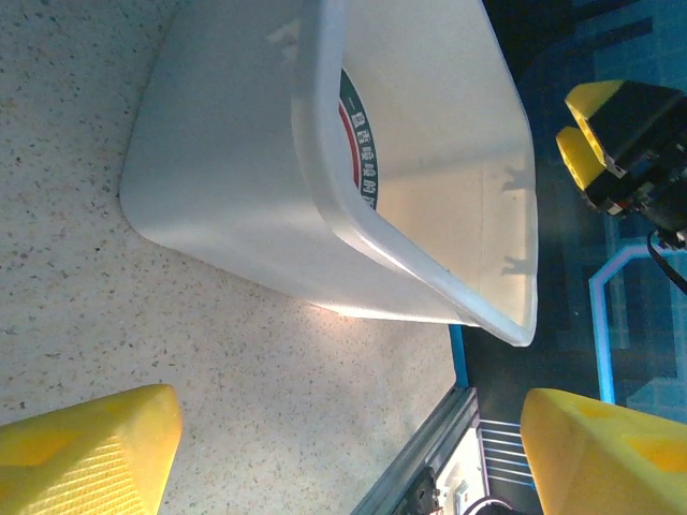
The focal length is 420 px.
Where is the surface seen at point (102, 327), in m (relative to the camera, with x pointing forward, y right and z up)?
(0.242, -0.141, -0.041)

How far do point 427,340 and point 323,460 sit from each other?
0.864 feet

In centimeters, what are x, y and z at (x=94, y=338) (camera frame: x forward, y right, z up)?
(23.9, -14.3, -4.7)

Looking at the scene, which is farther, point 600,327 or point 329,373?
point 600,327

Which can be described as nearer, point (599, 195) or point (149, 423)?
point (149, 423)

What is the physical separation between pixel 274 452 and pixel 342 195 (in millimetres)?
279

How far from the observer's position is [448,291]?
8.28 inches

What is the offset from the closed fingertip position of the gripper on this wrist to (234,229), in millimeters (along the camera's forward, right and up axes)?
(114, -55, 48)

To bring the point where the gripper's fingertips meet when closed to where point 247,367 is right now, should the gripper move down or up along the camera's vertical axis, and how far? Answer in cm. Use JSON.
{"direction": "down", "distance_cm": 5.3}

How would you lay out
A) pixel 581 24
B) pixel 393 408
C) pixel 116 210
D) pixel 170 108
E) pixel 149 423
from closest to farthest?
pixel 149 423 → pixel 170 108 → pixel 116 210 → pixel 393 408 → pixel 581 24

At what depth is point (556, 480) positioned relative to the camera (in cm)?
7.9

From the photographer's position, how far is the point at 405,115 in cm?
42.7

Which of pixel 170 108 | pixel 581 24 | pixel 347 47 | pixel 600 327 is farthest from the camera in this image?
pixel 600 327

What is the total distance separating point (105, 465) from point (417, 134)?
1.419 feet

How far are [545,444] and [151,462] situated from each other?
3.10 inches

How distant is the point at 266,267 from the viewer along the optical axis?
0.275 metres

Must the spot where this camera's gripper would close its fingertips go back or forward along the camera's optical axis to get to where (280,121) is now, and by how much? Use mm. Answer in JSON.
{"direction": "forward", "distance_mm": 50}

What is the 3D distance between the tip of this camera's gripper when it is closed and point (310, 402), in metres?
0.312

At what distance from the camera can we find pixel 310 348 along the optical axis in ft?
1.287

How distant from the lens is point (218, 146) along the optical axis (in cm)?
17.3

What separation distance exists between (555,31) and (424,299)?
0.536m

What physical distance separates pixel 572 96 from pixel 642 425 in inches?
12.49

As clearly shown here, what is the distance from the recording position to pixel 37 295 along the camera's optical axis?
21.7 cm

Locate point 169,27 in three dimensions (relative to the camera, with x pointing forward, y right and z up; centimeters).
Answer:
(29.2, -12.3, 16.2)

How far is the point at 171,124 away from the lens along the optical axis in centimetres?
20.5

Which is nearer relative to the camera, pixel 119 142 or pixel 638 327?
pixel 119 142

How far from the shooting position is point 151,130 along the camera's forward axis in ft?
0.733
